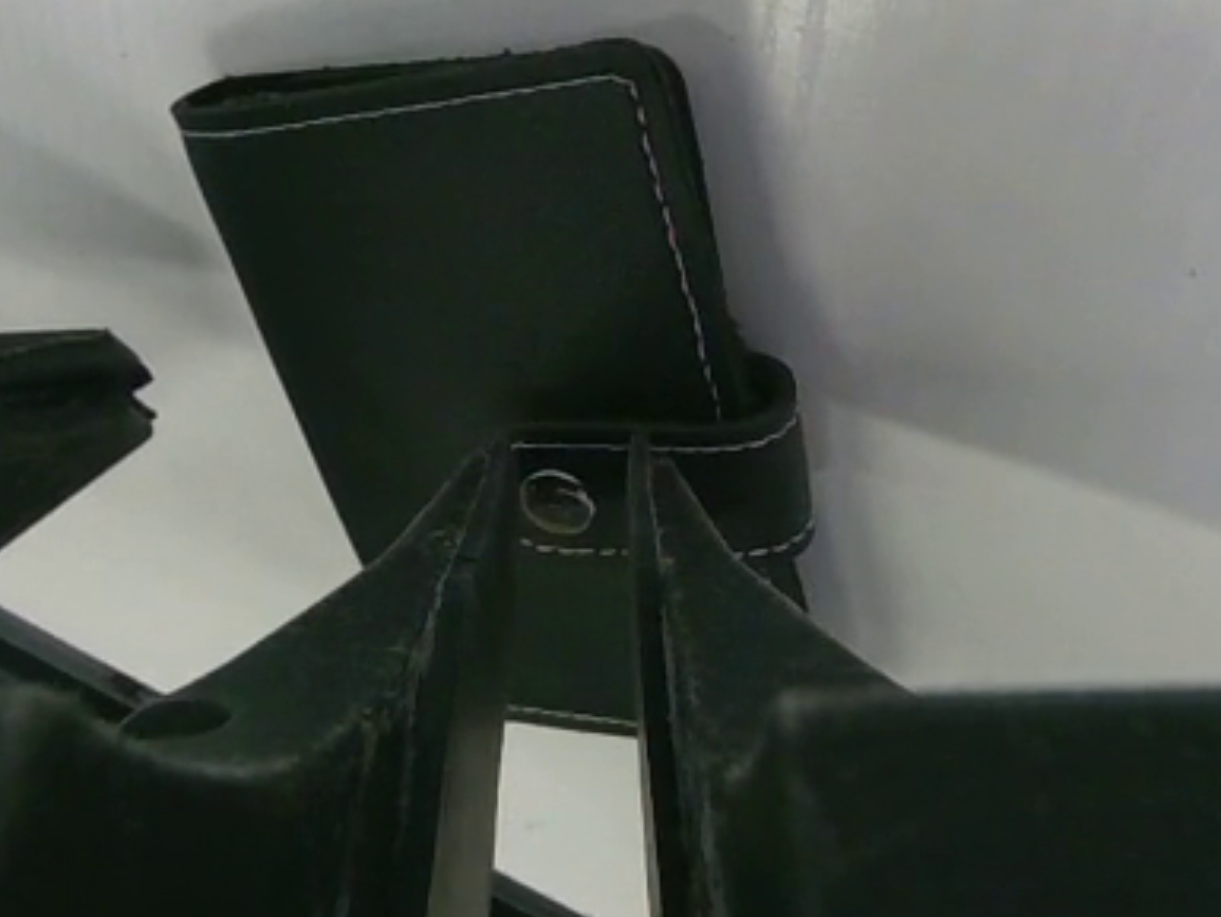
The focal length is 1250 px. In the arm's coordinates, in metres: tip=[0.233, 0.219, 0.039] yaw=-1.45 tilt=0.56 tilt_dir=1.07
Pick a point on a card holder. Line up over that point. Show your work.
Card holder: pixel (474, 249)
Where the gripper would land: (597, 443)
Gap right in the picture ≈ -0.019 m
Gap up in the picture ≈ 0.021 m
Picture right, in the arm's axes = (cos(yaw), sin(yaw)) = (cos(-1.45), sin(-1.45)) = (0.121, -0.993)
Picture up, in the arm's axes = (-sin(yaw), cos(yaw)) = (0.993, 0.121)
Move = gap right × picture right + gap up × picture up = -0.019 × (0.121, -0.993) + 0.021 × (0.993, 0.121) = (0.019, 0.021) m
Target = tip + move = (0.233, 0.219) + (0.019, 0.021) = (0.252, 0.240) m
Length of the move = √(0.019² + 0.021²) = 0.028 m
Lined up to begin with (within 0.02 m)? 0.028 ≥ 0.02, so no
